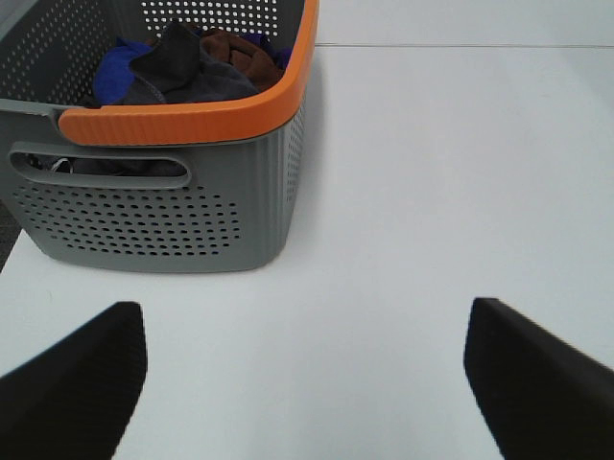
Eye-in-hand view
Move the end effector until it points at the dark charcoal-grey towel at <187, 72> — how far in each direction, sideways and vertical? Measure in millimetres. 111 to the left, then 32 up
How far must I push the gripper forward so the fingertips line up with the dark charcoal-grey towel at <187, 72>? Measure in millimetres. 388
